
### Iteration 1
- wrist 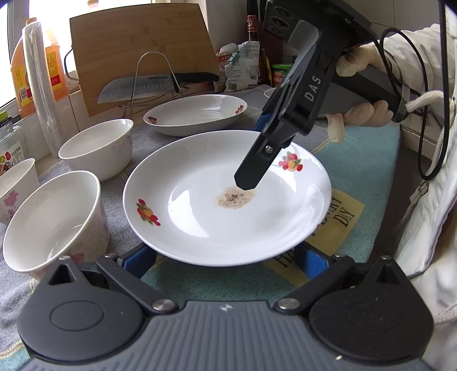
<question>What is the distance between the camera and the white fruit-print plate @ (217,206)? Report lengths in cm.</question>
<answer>Somewhere near 19.6 cm.</answer>
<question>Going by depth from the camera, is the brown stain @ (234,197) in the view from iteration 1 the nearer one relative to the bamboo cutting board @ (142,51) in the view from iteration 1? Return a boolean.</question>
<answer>True</answer>
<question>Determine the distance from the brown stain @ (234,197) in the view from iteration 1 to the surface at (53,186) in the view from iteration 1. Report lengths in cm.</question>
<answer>Estimated: 18.4 cm.</answer>

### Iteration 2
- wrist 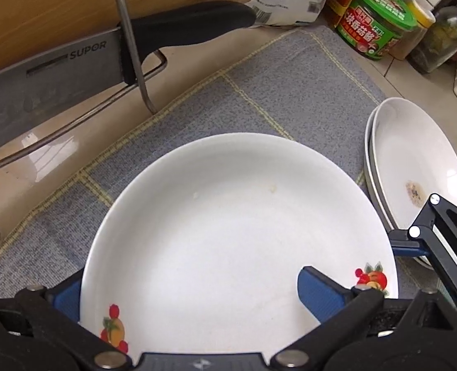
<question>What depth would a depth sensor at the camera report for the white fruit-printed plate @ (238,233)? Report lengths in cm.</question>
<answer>Somewhere near 16.7 cm.</answer>
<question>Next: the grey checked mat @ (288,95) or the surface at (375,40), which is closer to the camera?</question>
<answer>Going with the grey checked mat @ (288,95).</answer>
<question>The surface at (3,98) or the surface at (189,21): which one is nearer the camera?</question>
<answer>The surface at (3,98) is nearer the lens.</answer>
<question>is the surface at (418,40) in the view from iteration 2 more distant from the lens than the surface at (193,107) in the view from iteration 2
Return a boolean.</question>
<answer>True</answer>
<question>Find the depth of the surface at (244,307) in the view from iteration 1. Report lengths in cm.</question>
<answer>The surface at (244,307) in the view from iteration 1 sits about 5.8 cm away.</answer>
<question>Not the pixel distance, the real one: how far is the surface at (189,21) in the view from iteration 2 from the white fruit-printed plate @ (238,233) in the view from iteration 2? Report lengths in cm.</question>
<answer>Roughly 13.3 cm.</answer>
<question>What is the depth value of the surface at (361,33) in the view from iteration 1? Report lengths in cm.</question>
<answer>About 10.8 cm from the camera.</answer>
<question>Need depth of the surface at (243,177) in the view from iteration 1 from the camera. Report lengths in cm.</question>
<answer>Maybe 16.3 cm.</answer>
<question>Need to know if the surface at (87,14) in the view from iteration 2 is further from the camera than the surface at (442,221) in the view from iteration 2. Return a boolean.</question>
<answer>False</answer>
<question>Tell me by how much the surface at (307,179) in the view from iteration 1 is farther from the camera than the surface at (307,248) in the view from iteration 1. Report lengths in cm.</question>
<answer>by 7.6 cm</answer>
